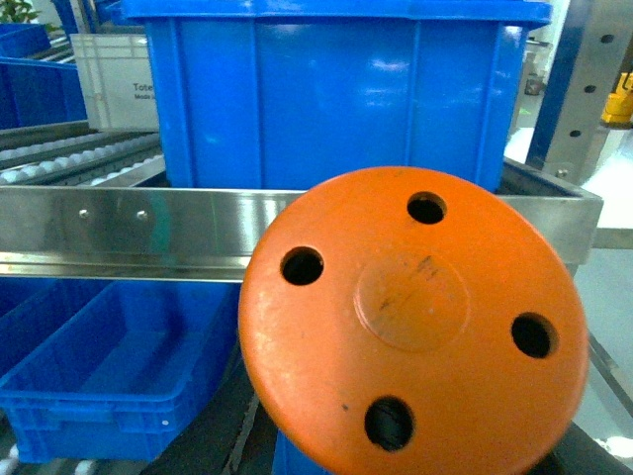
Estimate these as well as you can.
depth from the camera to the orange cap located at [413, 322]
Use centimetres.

7.5

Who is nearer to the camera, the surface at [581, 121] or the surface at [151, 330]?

surface at [581, 121]

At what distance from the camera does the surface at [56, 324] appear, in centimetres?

103.8

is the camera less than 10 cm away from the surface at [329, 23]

Nope.

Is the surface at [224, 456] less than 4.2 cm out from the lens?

Nope.

